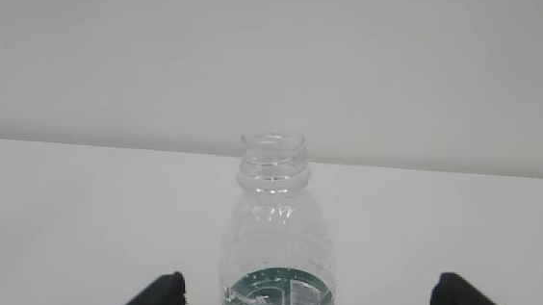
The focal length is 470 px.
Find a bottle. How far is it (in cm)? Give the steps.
Location: (276, 254)
Edge pixels: (222, 290), (334, 283)
Size in pixels = √((334 - 222)² + (290 - 283)²) = 112 px
True size ≈ 5.6 cm
Depth = focal length × true size / size in pixels = 470 × 5.6 / 112 = 23.5 cm
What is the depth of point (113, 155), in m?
0.575
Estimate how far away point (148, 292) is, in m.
0.104
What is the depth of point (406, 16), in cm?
46.8
